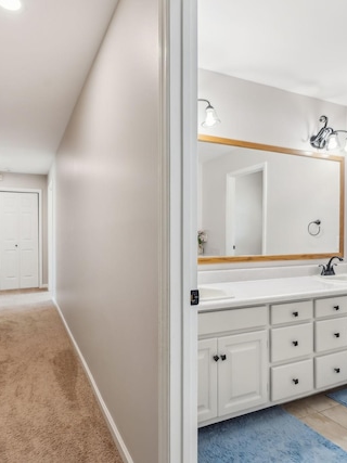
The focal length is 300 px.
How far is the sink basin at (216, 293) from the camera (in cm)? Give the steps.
Endpoints: (199, 297), (233, 295)
Real size ≈ 22.2 cm
Size in the image = sqrt((233 - 199)^2 + (297 - 295)^2) = 34 px
Depth = focal length * real size / size in the image = 300 * 22.2 / 34 = 195.9 cm
